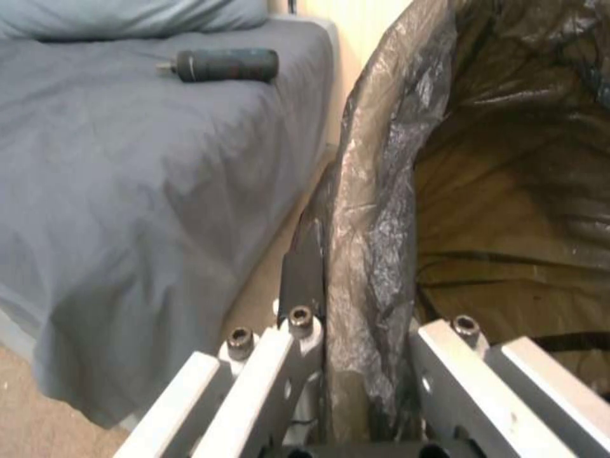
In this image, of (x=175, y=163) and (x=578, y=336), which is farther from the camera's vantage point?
(x=175, y=163)

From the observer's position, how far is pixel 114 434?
0.457m

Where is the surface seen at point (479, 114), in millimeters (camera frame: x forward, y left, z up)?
(181, -104, 52)

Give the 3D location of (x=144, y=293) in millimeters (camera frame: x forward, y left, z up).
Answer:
(309, 157, -45)

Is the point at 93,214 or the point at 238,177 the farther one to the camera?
the point at 238,177

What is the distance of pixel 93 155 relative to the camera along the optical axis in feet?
1.161

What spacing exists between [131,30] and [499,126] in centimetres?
77.4

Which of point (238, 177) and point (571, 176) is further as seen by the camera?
point (238, 177)

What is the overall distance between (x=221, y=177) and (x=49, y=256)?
0.654 ft

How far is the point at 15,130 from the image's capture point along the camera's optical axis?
404 millimetres

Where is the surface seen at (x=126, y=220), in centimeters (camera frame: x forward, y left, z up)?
(30.5, 17.3, 0.9)

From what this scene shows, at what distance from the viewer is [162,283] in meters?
0.322

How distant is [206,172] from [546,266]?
0.348 metres

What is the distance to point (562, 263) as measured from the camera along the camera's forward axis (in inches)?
8.39

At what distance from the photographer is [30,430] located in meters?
0.452

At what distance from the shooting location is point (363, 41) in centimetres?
84.0

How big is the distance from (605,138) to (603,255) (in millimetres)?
65

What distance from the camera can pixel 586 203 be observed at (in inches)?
7.87

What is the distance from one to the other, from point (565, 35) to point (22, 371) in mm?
740

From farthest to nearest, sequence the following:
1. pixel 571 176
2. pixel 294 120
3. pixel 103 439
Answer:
pixel 294 120
pixel 103 439
pixel 571 176

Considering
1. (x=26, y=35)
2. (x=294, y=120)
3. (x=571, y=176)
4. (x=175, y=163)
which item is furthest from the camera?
(x=26, y=35)

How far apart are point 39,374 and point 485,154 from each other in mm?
365

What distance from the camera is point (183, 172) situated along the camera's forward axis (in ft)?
1.191
